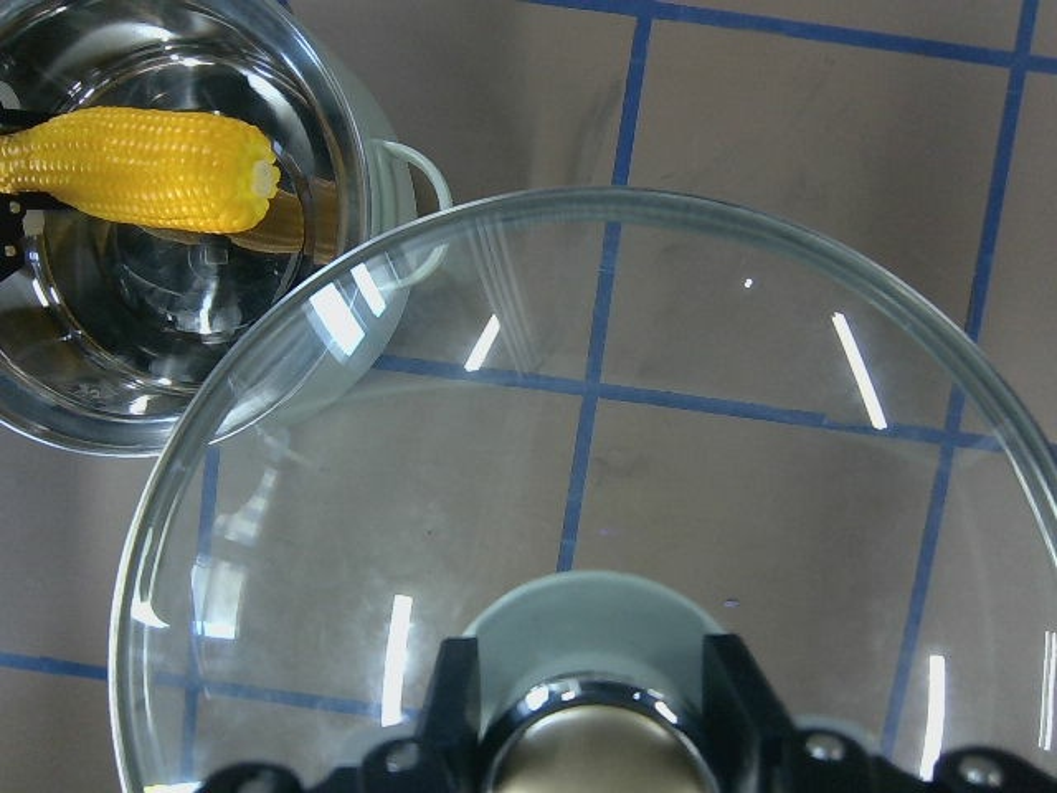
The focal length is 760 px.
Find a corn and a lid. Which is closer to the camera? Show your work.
Corn: at (159, 169), depth ≈ 32.8 cm
Lid: at (677, 392), depth ≈ 49.5 cm
Compare the depths: 32.8 < 49.5
Answer: corn
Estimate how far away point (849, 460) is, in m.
0.498
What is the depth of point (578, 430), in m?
0.497
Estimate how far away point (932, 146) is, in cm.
47.7
